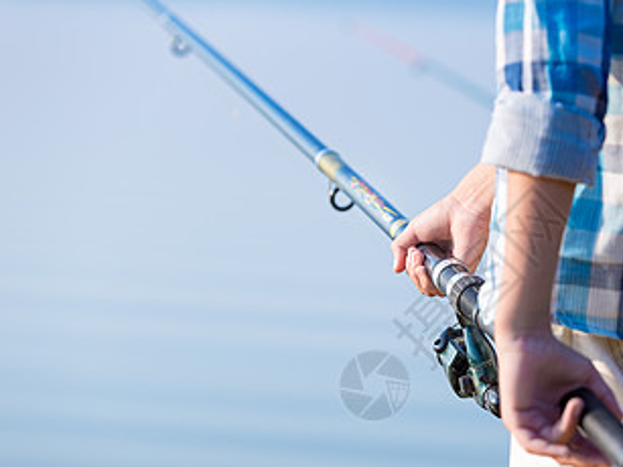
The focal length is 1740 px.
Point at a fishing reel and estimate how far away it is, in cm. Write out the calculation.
Location: (469, 364)
Edge pixels: (451, 325), (496, 415)
Span in pixels = sqrt((496 - 451)**2 + (415 - 325)**2) = 101 px
True span ~ 10.5 cm
Distance from the camera = focal length * true span / span in pixels = 1740 * 10.5 / 101 = 180.9 cm
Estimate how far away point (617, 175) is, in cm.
147.0
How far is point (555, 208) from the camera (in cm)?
136.3
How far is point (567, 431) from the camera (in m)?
1.346
